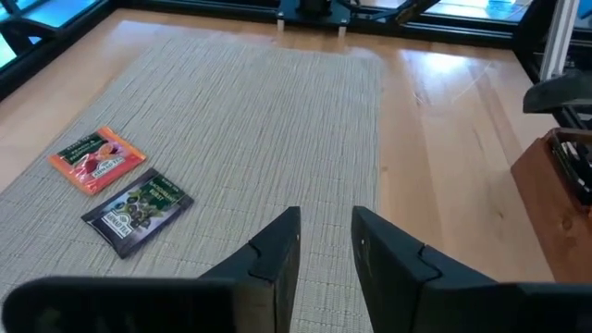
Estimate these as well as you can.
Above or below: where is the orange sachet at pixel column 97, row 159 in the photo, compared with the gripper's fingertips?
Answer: above
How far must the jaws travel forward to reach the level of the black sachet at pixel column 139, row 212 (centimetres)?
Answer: 15.9
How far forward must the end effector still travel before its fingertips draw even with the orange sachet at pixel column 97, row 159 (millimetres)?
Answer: 209
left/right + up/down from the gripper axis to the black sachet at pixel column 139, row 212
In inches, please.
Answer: left: 6.5 / down: 3.2
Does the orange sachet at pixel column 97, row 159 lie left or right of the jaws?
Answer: left
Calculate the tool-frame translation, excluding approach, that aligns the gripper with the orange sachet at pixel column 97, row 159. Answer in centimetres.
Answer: left: 22.9 / down: 4.4
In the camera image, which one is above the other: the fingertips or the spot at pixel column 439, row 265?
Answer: the fingertips
